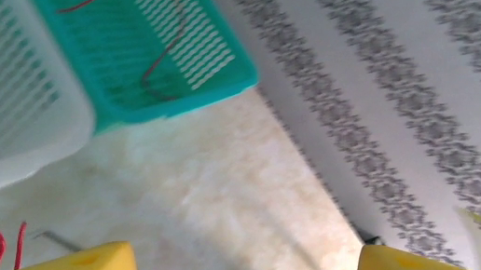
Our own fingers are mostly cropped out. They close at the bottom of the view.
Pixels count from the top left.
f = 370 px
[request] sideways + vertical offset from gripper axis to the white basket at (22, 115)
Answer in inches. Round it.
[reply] 7 left / 2 down
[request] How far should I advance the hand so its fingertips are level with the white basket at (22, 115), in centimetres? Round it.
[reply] 21
